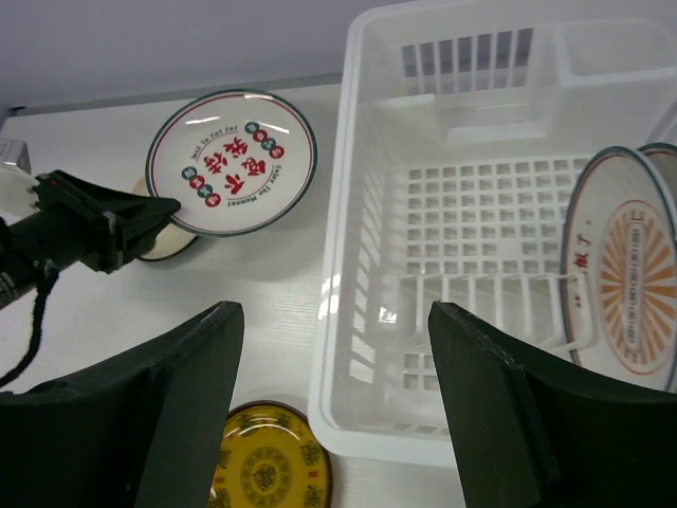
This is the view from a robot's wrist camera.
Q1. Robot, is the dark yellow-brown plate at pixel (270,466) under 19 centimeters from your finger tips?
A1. no

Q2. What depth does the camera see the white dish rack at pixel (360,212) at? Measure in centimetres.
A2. 37.6 centimeters

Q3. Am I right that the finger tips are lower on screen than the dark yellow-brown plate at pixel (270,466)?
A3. no

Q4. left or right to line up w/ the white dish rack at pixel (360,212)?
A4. right

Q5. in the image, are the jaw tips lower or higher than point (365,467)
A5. higher

